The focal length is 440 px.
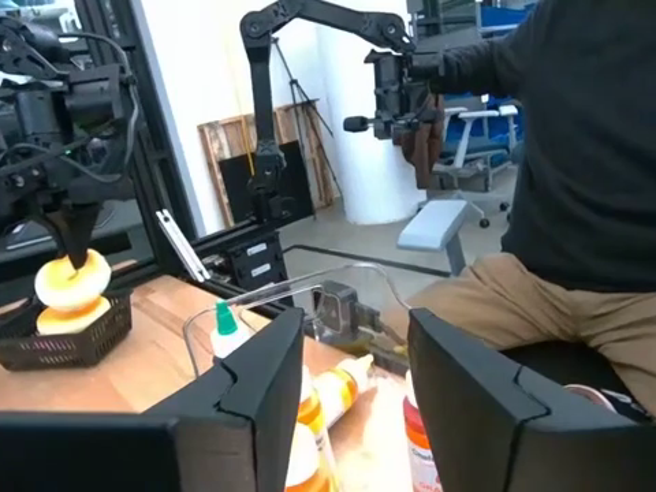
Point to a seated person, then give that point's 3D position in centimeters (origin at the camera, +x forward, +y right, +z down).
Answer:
(610, 205), at (67.2, 42.2, -6.0)

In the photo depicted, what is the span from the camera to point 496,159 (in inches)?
150.94

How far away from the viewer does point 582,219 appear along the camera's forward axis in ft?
2.32

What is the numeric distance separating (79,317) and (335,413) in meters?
0.36

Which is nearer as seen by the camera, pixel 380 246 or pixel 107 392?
pixel 107 392

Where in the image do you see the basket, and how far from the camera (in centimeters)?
[56,343], 50.7 centimeters

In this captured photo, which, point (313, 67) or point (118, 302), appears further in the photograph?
point (313, 67)

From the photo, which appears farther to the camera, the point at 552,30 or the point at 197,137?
the point at 197,137

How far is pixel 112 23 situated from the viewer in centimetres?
69.8

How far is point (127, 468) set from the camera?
0.116 ft

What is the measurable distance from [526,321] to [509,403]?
81.6 centimetres

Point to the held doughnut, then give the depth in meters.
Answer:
(74, 279), 0.526 meters

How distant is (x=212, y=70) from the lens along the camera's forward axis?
3284 mm

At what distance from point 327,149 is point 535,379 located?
379.5cm

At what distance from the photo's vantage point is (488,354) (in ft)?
0.26

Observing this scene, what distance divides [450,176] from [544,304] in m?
2.98

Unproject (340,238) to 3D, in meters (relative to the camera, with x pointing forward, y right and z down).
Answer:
(3.557, 0.100, -0.060)

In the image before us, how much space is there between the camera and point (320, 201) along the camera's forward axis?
12.886 ft

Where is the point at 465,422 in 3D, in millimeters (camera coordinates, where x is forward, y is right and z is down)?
(74, 23, 30)

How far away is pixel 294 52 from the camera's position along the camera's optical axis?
11.402 feet
